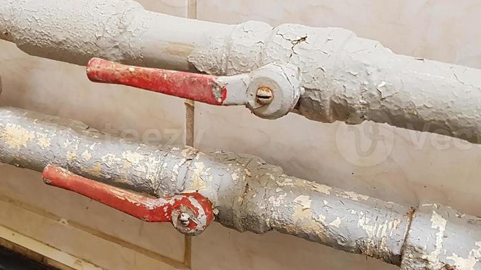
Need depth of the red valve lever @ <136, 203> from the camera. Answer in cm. It's 55.0 centimeters away.
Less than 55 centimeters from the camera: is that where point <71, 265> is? no
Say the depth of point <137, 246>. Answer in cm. It's roughly 76.4 centimeters from the lens.
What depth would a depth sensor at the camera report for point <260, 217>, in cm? Roughly 57.8 centimeters.
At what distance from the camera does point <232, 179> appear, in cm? Maybe 58.6 centimeters.
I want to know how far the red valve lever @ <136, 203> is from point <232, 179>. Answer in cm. Roughly 7.1 centimeters.
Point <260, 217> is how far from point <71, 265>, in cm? They're about 28.0 centimeters apart.
